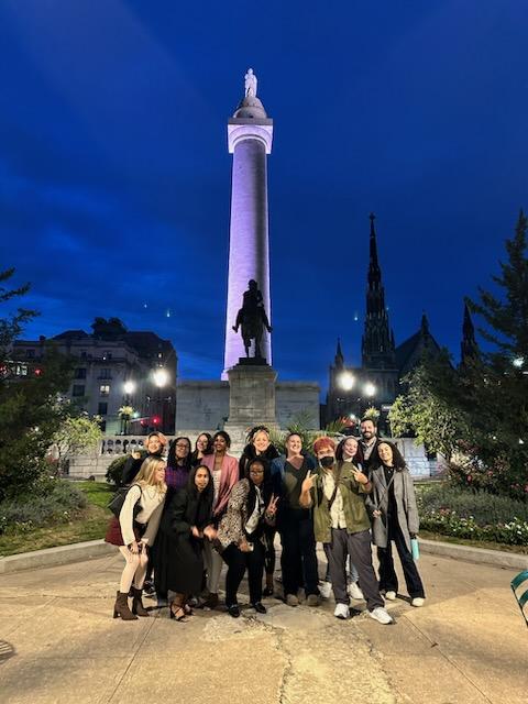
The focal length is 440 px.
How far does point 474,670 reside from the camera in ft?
12.6

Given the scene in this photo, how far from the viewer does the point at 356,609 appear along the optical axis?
17.6 ft

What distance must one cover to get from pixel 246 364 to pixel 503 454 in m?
11.7

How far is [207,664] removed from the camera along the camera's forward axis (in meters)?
3.88

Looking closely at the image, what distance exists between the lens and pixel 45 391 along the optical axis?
10859 mm

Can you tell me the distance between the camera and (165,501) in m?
5.54

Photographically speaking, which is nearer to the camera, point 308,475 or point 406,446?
point 308,475

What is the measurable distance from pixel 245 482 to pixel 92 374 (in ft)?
221

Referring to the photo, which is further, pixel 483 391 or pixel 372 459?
pixel 483 391

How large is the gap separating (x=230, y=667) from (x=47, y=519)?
7496mm

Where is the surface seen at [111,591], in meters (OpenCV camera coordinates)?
(-2.08, 3.27, 6.02)

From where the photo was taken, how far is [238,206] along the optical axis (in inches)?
1336

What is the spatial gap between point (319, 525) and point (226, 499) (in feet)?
4.04

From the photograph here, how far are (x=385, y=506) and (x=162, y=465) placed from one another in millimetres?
2977

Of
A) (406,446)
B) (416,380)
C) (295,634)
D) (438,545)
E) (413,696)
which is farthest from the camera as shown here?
(406,446)

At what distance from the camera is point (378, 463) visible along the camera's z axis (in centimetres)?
616

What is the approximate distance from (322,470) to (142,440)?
59.7ft

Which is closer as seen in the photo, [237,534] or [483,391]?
[237,534]

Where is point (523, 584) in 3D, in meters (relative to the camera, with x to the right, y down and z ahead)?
(3.65, 3.28, 6.21)

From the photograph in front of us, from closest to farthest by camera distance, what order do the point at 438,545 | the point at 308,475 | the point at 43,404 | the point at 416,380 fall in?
the point at 308,475 → the point at 438,545 → the point at 43,404 → the point at 416,380

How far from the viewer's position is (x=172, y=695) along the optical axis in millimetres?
3389

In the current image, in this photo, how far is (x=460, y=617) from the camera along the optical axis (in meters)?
5.11

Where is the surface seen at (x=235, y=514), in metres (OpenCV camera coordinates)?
(-0.34, 1.94, 5.27)
